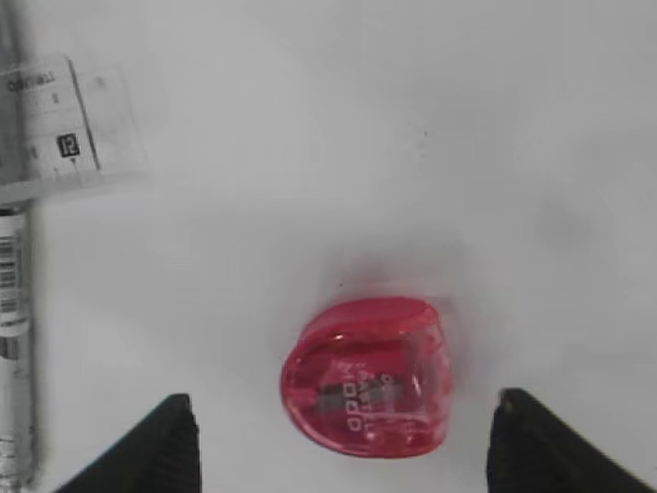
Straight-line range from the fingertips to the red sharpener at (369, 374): 26 millimeters.
